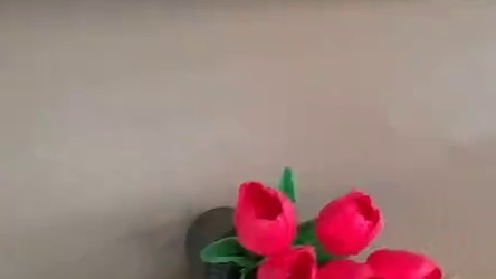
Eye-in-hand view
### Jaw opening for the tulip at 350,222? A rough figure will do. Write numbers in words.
four centimetres

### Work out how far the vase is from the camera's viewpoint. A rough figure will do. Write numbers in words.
forty-seven centimetres

